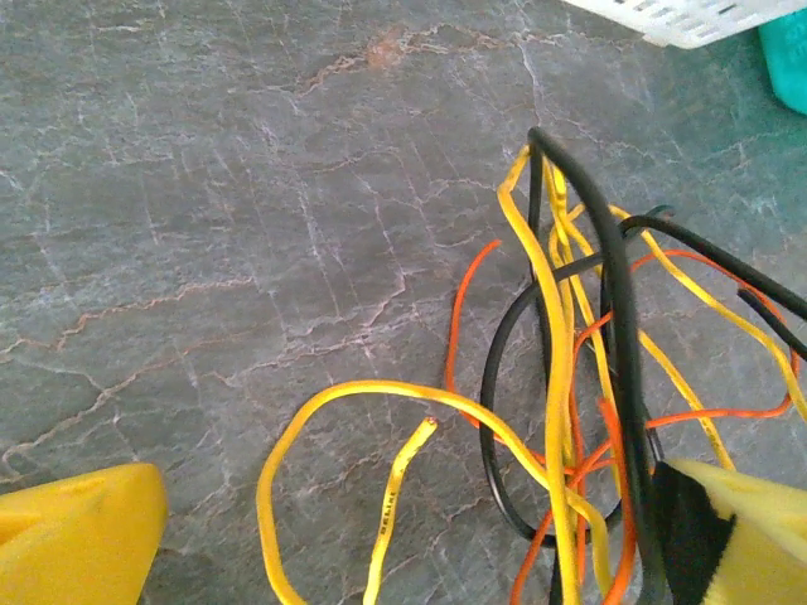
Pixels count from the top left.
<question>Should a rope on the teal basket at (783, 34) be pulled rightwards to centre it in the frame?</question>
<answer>no</answer>
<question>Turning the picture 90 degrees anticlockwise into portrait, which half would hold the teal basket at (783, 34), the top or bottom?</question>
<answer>top</answer>
